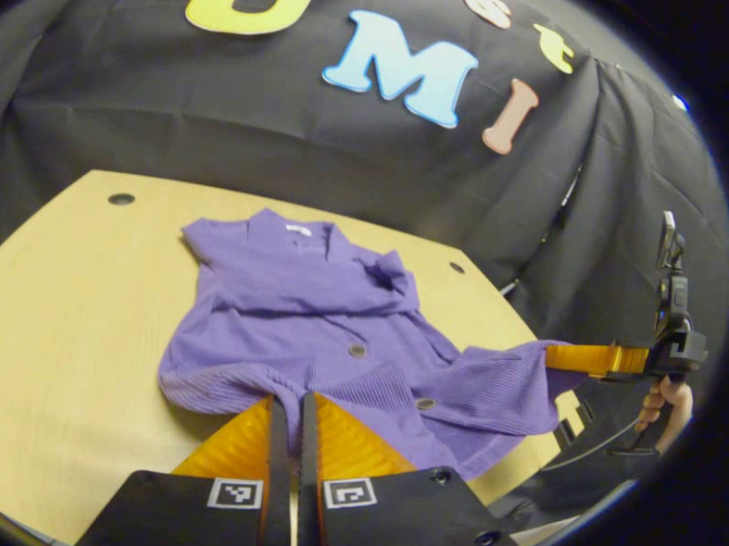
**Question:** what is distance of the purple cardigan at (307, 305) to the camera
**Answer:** 39.6 centimeters

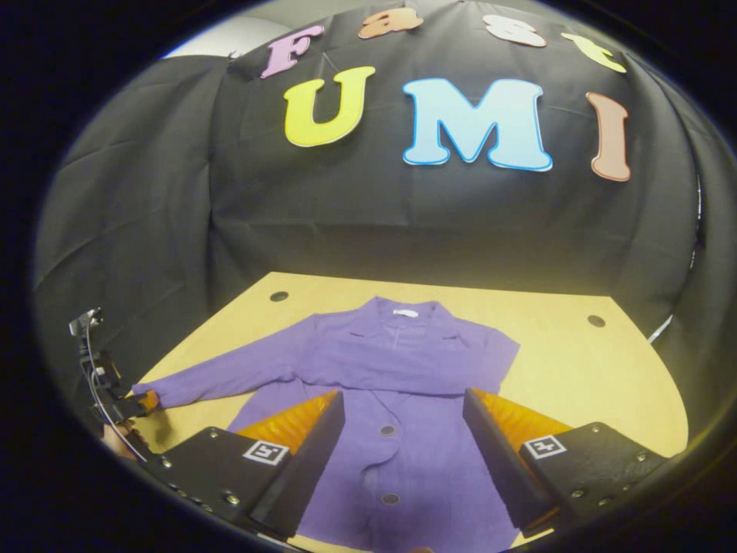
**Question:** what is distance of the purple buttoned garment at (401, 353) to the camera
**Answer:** 40.4 centimeters

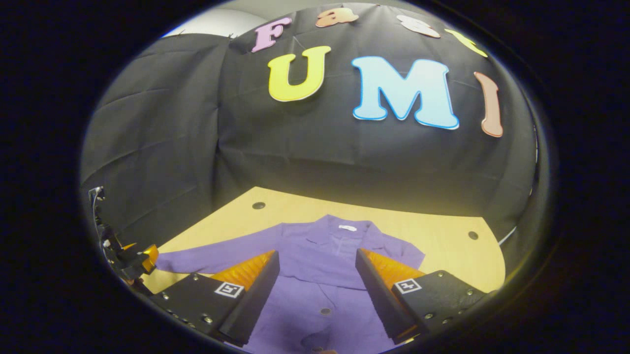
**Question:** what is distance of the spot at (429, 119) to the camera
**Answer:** 36.0 centimeters

